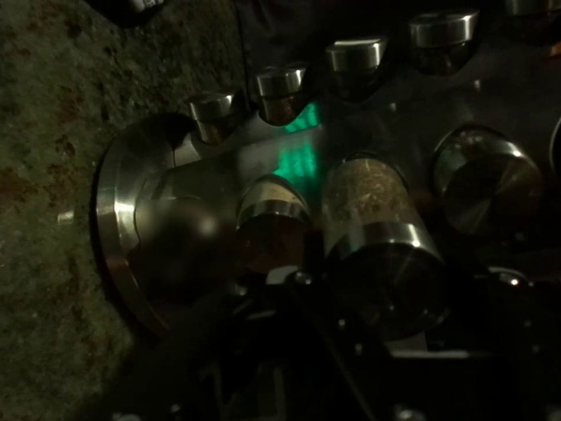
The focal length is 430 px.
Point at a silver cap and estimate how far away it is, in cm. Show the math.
Position in the image: (440, 28)
Endpoints: (410, 33), (476, 24)
Span in the image = √((476 - 410)² + (33 - 24)²) = 67 px
Physical span ≈ 4.0 cm
Depth = focal length · physical span / span in the image = 430 · 4.0 / 67 = 25.7 cm
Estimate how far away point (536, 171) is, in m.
0.199
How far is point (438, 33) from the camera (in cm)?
26.8
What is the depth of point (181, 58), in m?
0.423
